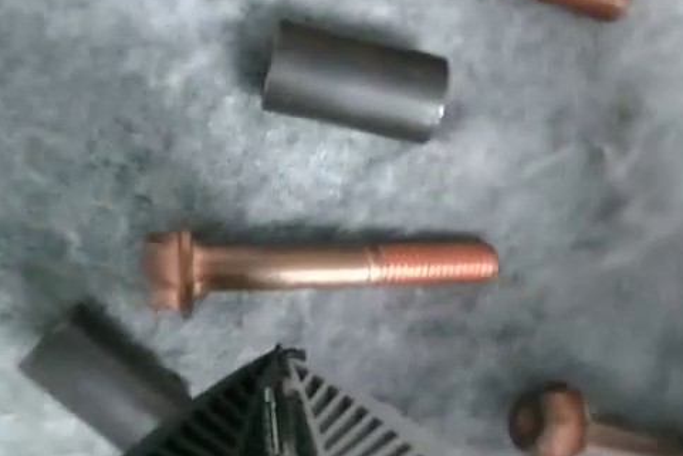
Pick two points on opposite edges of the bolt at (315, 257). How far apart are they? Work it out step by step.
Actual span ≈ 7.0 cm
Edges: (145, 276), (482, 240)
Span in pixels = √((482 - 145)² + (276 - 240)²) = 339 px
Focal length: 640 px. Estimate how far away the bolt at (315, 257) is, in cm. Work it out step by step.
Distance from the camera = focal length × actual span / span in pixels = 640 × 7.0 / 339 = 13.2 cm
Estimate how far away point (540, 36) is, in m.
0.129
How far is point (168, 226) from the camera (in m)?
0.131
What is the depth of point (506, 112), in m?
0.132
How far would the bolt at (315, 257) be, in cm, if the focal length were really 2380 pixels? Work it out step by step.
Distance from the camera = focal length × actual span / span in pixels = 2380 × 7.0 / 339 = 49.1 cm
